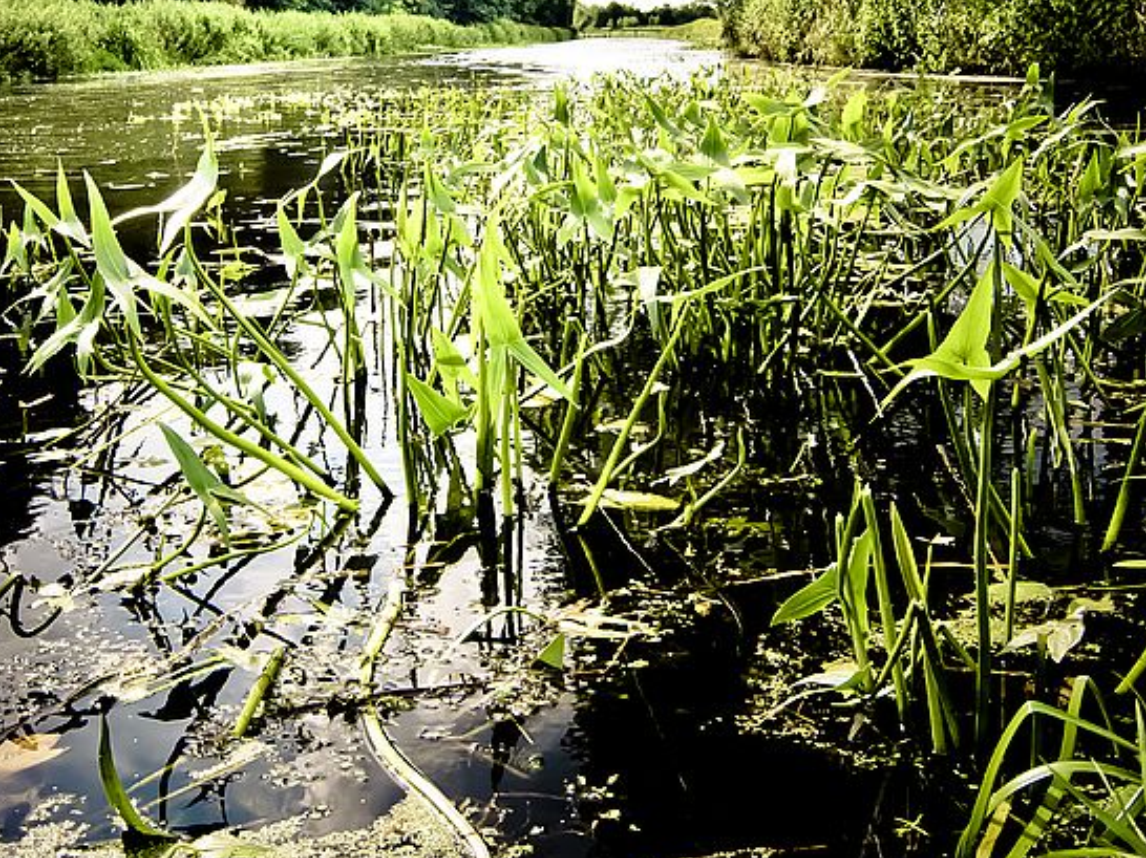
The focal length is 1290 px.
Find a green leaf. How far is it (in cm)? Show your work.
Pixel: (122, 794)
Endpoints: (99, 716), (147, 838)
Apparent size = sqrt((147 - 99)**2 + (838 - 716)**2) = 131 px
Physical size ~ 11.0 cm
Distance from the camera = focal length * physical size / apparent size = 1290 * 11.0 / 131 = 108.3 cm
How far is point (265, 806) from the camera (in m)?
1.179
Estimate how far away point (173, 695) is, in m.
1.355
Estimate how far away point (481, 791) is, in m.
1.203
